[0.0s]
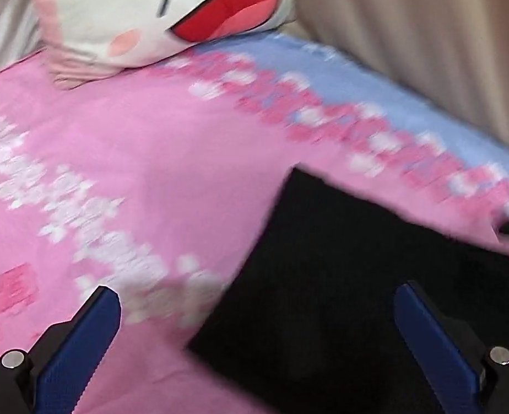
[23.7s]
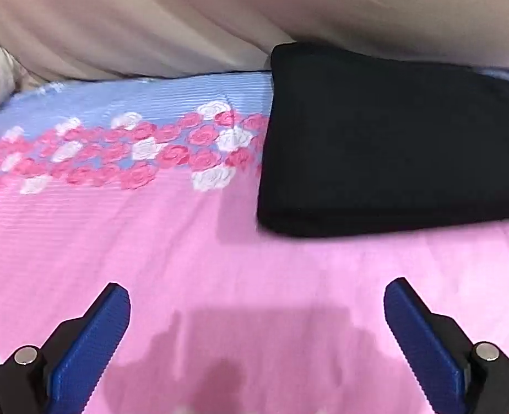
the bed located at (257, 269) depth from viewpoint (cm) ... 20.6
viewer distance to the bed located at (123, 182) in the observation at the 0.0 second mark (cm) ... 25.0
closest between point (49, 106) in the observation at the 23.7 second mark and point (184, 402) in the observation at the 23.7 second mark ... point (184, 402) in the observation at the 23.7 second mark
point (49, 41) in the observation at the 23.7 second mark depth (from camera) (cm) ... 35.9
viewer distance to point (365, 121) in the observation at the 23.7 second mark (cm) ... 22.6
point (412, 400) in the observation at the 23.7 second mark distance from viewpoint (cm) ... 13.8
